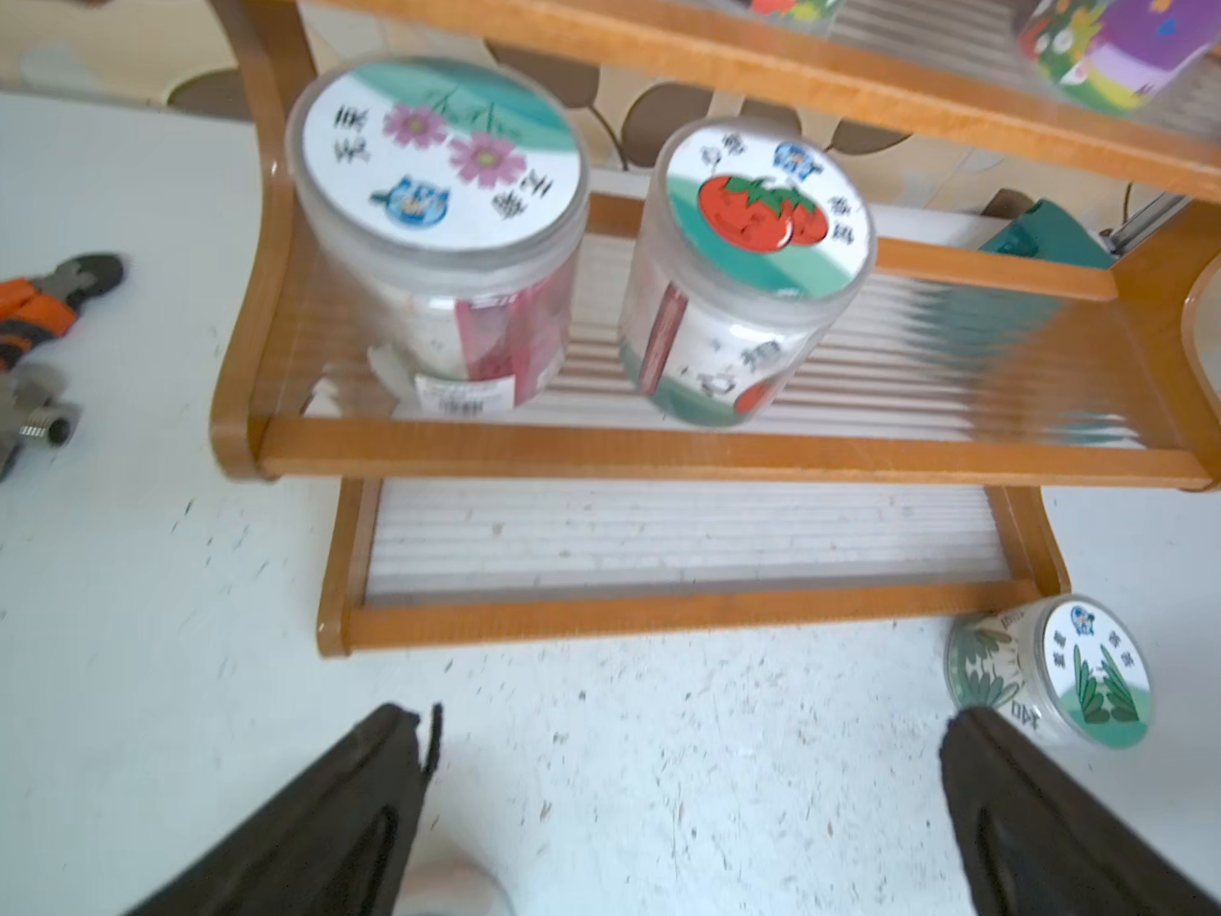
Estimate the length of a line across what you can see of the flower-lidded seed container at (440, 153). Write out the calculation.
True size: about 7.7 cm
Edges: (349, 275), (585, 157)
Apparent size = sqrt((585 - 349)^2 + (275 - 157)^2) = 264 px
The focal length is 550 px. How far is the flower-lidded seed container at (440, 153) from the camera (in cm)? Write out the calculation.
Depth = focal length * true size / apparent size = 550 * 7.7 / 264 = 16.0 cm
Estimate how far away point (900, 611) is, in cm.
38.5
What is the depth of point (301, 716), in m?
0.289
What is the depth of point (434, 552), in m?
0.339
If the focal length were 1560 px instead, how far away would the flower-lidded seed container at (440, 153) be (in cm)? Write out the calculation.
Depth = focal length * true size / apparent size = 1560 * 7.7 / 264 = 45.5 cm
